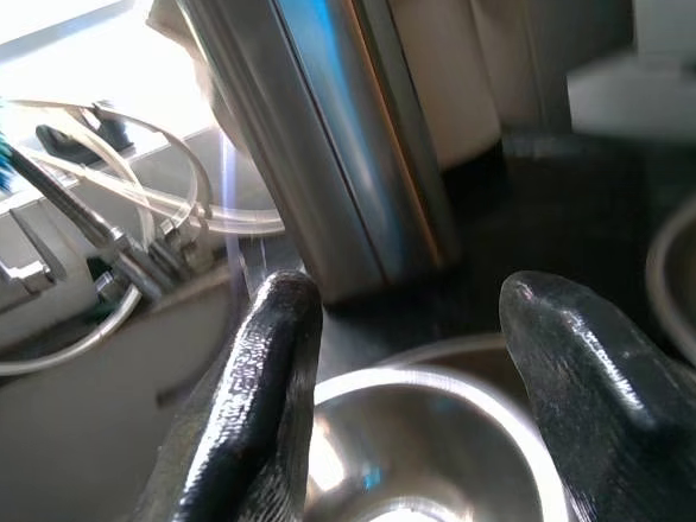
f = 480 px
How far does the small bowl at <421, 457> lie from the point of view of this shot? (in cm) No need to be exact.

18 centimetres

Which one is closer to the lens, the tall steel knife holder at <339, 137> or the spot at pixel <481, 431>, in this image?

the spot at pixel <481, 431>

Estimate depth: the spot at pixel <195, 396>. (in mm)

65 millimetres

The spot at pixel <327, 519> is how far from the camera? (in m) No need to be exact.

0.18 metres

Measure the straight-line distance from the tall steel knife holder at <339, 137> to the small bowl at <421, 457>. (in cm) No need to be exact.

18 centimetres

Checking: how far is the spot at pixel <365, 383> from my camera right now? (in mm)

190 millimetres

